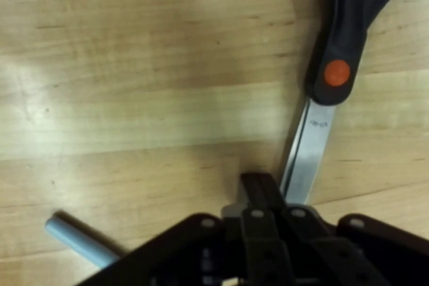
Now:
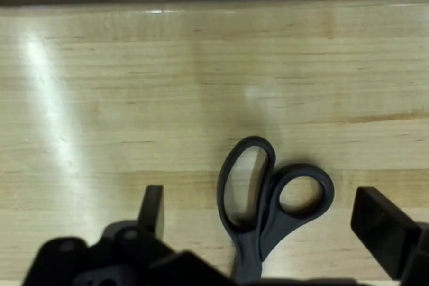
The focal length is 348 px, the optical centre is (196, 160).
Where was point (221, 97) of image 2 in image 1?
out of view
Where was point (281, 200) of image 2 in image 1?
out of view
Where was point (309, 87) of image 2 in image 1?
out of view
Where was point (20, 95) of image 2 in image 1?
out of view
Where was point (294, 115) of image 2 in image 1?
out of view
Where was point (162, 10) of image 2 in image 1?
out of view
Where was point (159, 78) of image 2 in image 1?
out of view
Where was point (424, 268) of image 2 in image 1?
on the gripper
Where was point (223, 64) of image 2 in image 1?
out of view
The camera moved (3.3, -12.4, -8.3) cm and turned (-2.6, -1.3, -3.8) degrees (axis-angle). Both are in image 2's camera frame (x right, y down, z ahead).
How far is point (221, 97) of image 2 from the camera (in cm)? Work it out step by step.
Same point in image 1: out of view, so can't triangulate
Estimated depth ≈ 20.7 cm
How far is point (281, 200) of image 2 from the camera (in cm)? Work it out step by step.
Same point in image 1: out of view, so can't triangulate
Estimated depth ≈ 22.3 cm
